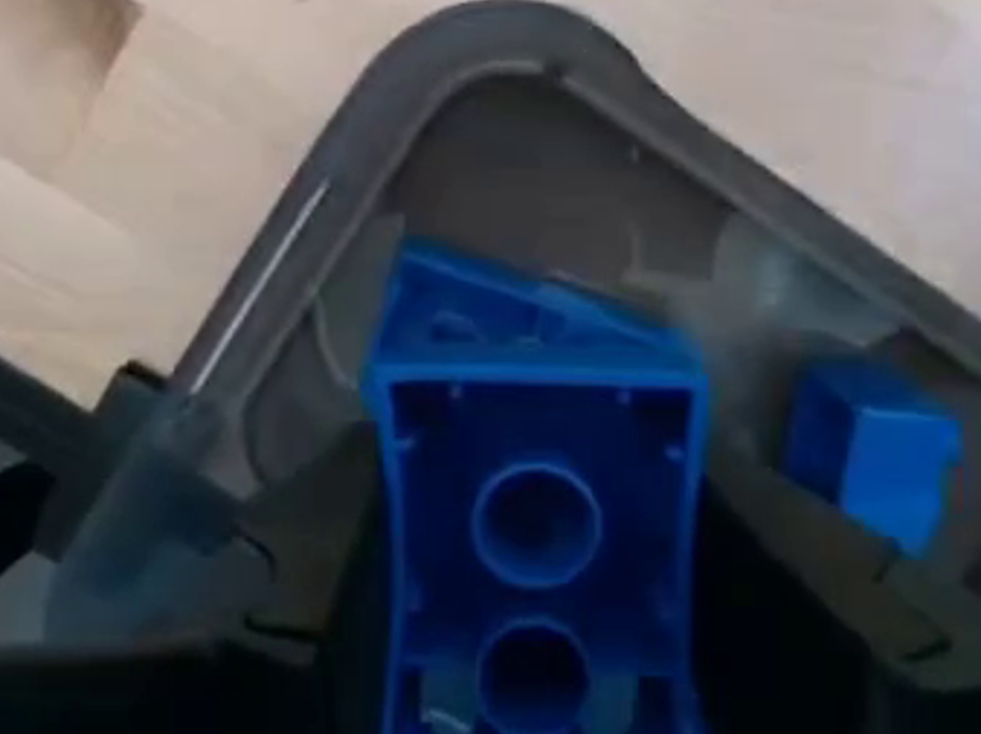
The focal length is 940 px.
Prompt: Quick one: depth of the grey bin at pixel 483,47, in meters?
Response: 0.201 m.

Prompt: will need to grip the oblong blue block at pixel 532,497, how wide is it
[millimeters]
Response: 11 mm.

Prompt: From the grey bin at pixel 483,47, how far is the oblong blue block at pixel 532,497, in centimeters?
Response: 13.3 cm.

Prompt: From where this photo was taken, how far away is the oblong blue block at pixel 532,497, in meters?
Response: 0.089 m.

